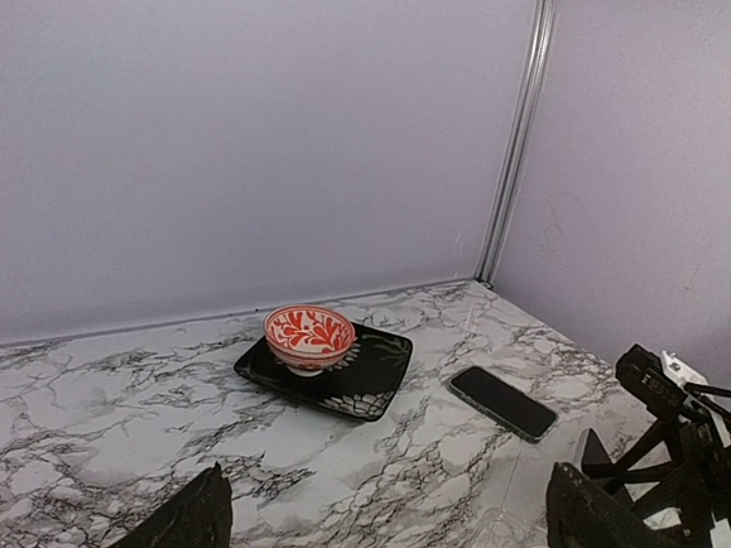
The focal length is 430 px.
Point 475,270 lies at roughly 98.1 centimeters from the camera.
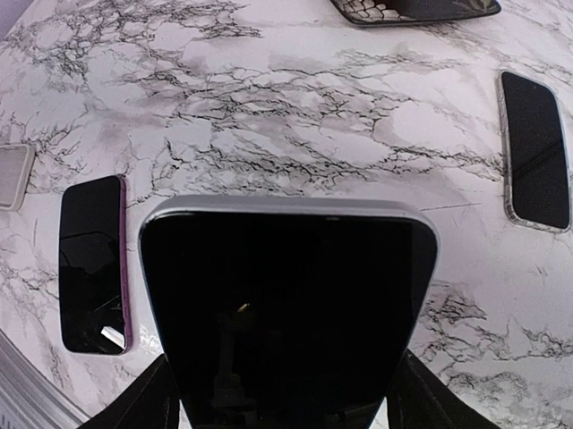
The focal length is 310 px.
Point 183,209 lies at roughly 6.4 centimeters from the camera.
